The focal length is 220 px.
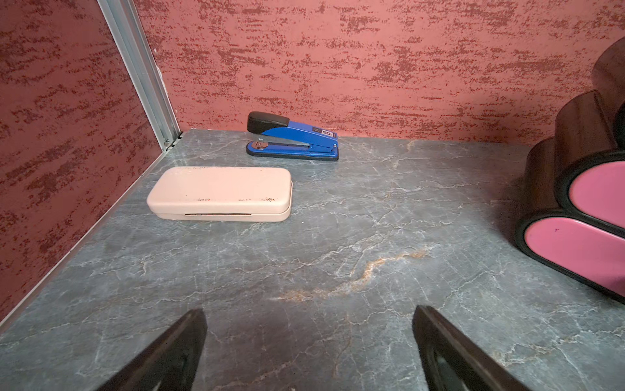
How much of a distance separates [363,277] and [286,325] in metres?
0.085

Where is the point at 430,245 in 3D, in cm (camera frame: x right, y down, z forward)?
(13.7, 5.5, 25.0)

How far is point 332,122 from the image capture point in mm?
445

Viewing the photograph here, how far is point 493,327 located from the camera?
19.0 cm

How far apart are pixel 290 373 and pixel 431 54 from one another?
0.452 m

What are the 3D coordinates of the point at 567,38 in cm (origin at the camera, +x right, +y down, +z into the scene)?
(40.6, -22.9, 34.5)

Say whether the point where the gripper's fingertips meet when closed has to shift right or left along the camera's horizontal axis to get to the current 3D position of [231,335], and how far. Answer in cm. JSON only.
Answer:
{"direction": "left", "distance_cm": 6.4}

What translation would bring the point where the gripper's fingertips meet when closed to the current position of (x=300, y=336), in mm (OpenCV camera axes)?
(-8, 59, 84)

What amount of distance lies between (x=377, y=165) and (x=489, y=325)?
232mm

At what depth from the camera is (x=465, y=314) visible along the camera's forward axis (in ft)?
0.643

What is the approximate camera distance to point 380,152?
0.388 metres

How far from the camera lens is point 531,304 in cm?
20.4

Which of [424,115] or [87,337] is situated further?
[424,115]

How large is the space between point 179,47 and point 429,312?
480 mm

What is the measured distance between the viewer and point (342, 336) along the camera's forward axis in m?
0.181

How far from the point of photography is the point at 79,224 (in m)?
0.297

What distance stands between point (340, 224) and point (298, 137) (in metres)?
0.154

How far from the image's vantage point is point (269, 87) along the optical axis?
1.335 feet

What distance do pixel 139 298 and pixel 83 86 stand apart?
0.945 feet

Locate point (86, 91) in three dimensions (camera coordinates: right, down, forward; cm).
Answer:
(-30.6, -13.2, 29.9)

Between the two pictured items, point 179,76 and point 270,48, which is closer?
point 270,48

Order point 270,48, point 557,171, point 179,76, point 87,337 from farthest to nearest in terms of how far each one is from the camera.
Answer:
1. point 179,76
2. point 270,48
3. point 557,171
4. point 87,337

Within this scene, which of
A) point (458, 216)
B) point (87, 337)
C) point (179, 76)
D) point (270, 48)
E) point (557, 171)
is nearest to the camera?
point (87, 337)

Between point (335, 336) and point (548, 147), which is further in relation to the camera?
point (548, 147)

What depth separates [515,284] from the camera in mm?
218

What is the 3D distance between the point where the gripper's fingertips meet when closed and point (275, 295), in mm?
119

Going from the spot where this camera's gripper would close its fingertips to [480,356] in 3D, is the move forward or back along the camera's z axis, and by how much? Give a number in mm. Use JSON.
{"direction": "back", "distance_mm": 30}
